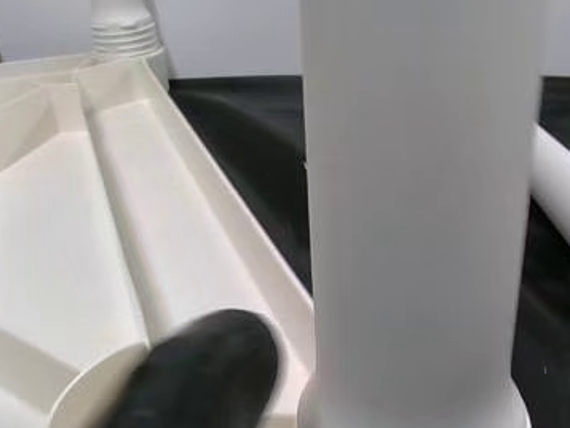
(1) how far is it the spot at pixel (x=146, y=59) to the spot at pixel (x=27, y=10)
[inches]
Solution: ~4.1 inches
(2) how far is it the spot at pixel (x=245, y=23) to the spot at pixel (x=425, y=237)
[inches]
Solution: ~19.5 inches
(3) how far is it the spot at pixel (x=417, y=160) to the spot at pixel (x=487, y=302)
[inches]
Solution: ~1.0 inches
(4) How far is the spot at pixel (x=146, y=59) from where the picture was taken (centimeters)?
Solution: ~54.8 centimeters
